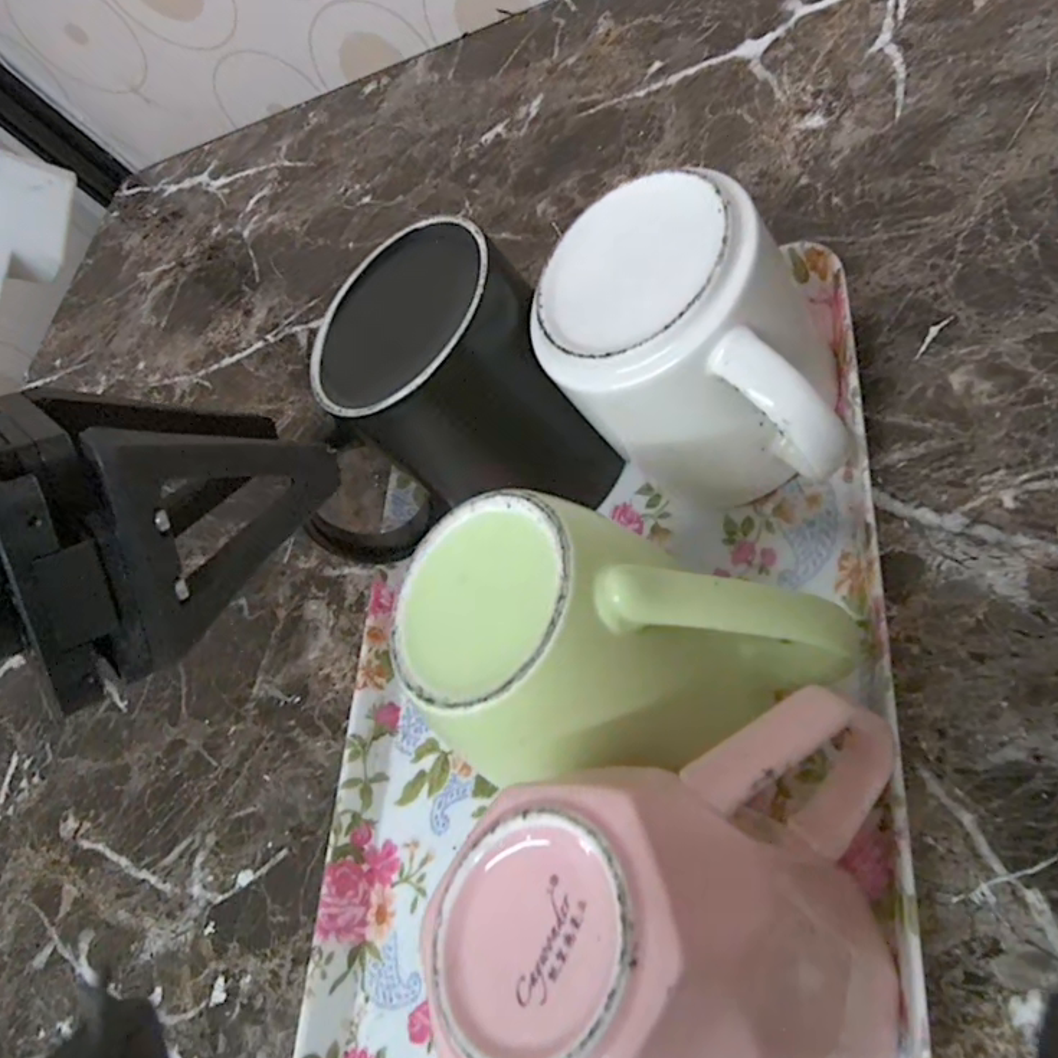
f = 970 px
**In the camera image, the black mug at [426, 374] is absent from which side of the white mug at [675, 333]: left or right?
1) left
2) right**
2) right

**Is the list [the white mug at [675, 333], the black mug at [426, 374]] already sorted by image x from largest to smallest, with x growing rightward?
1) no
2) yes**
2) yes

